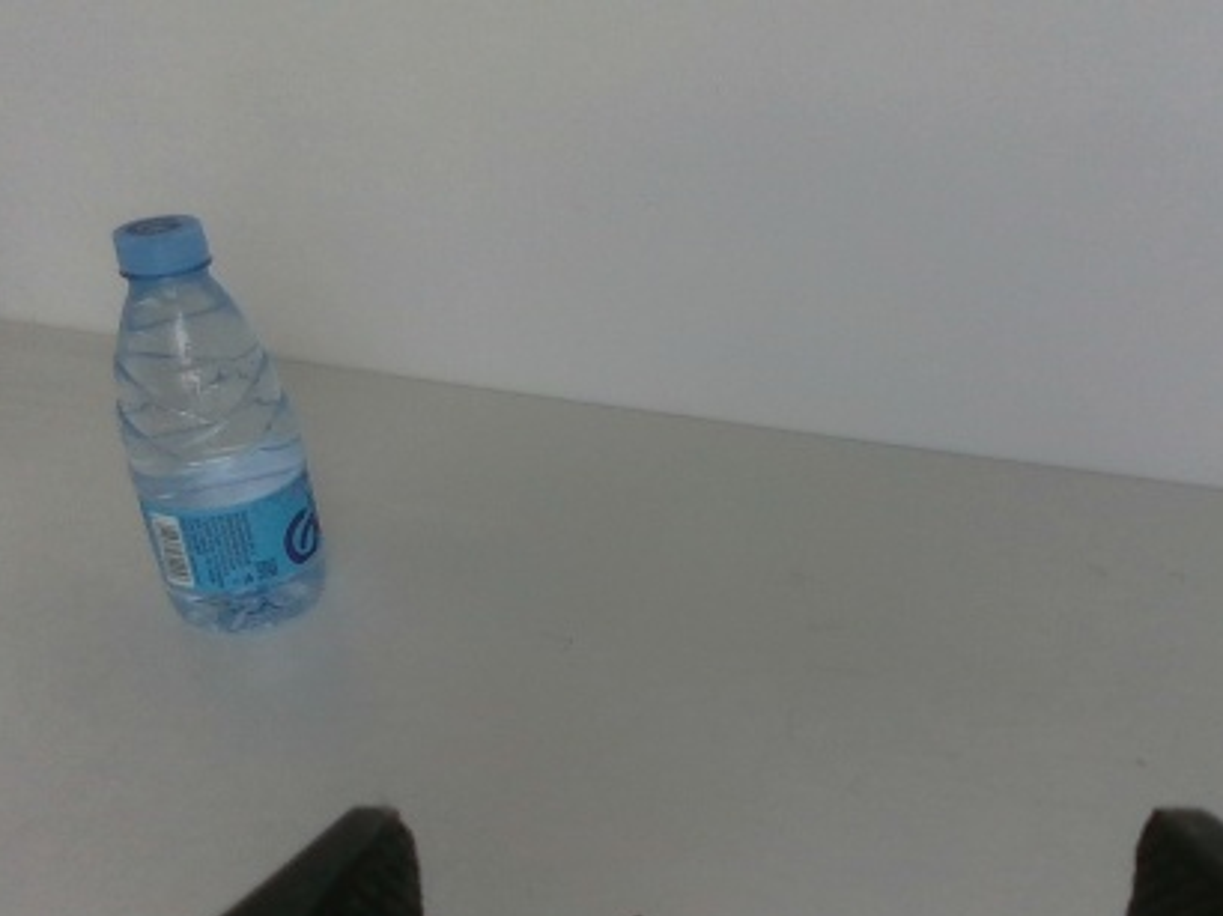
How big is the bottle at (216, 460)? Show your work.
True size: about 16.8 cm
Edge pixels: (156, 219), (258, 627)
Apparent size = sqrt((258 - 156)^2 + (627 - 219)^2) = 421 px
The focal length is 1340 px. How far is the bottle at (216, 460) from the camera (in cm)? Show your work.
Depth = focal length * true size / apparent size = 1340 * 16.8 / 421 = 53.5 cm
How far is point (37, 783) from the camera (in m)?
0.484
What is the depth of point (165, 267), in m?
0.498
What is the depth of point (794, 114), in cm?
62.5
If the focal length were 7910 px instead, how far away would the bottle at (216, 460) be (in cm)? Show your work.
Depth = focal length * true size / apparent size = 7910 * 16.8 / 421 = 315.6 cm
